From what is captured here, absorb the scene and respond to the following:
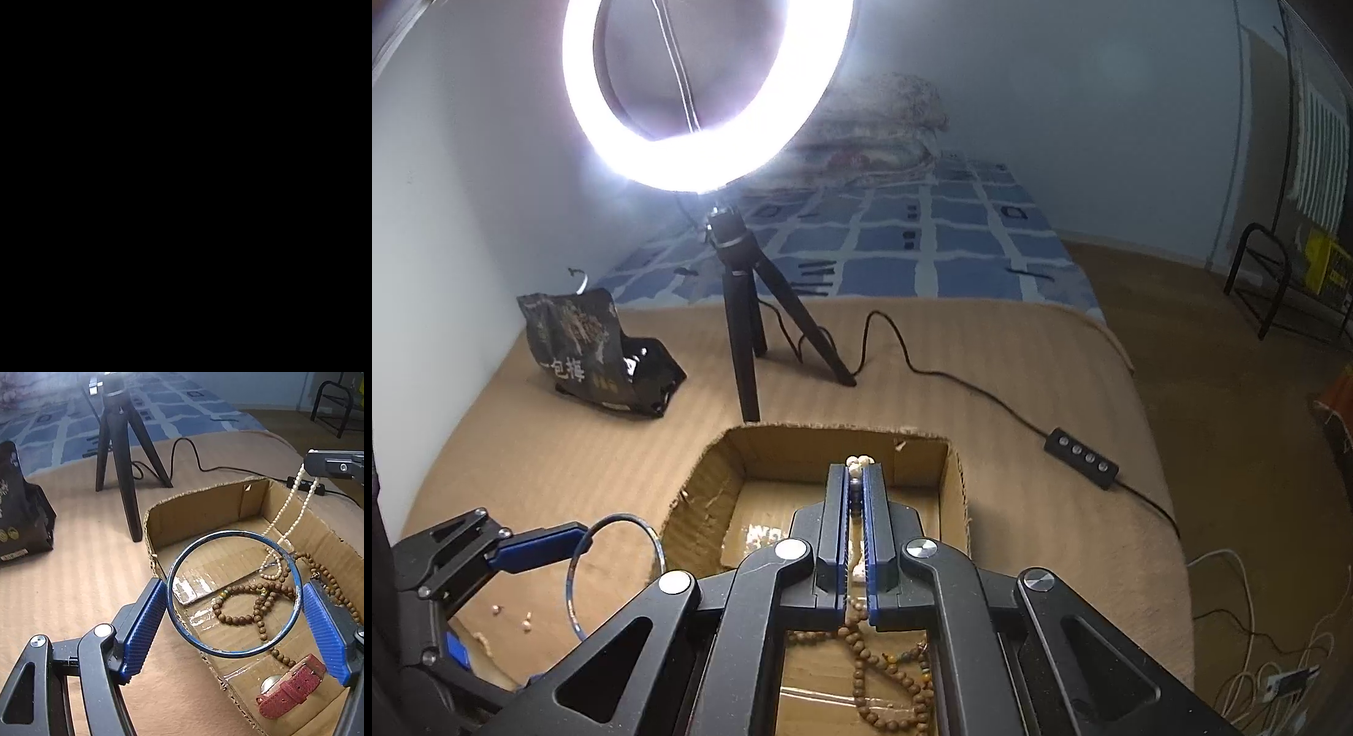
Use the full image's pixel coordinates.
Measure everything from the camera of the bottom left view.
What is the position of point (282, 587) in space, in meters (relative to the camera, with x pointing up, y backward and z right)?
(-0.037, -0.231, 0.102)

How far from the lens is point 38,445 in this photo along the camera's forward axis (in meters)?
0.504

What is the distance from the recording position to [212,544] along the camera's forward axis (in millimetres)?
281

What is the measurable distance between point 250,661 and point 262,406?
1909 mm

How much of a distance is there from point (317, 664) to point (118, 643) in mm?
142

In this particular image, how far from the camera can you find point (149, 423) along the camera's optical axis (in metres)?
0.564

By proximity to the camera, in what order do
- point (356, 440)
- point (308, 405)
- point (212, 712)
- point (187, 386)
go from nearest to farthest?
point (212, 712)
point (187, 386)
point (356, 440)
point (308, 405)

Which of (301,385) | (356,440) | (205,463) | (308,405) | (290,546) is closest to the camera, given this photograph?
(290,546)

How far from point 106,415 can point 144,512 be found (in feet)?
0.467

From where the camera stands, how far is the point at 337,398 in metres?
1.255

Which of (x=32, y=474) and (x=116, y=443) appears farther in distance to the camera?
(x=32, y=474)

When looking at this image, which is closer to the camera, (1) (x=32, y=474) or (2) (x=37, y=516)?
(2) (x=37, y=516)

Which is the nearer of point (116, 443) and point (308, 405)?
point (116, 443)

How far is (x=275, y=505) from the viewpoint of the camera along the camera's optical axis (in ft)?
0.920

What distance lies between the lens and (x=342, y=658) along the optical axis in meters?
0.062

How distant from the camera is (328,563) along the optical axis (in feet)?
0.751

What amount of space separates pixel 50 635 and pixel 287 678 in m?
0.223

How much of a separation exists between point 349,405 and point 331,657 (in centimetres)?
177.2

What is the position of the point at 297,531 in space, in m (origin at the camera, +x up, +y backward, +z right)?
(0.024, -0.260, 0.136)

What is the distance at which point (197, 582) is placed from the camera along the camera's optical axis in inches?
9.77

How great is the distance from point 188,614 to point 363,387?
217.1cm

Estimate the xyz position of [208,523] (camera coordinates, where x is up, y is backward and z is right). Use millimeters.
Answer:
(37, -285, 31)

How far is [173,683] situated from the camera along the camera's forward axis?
7.52 inches
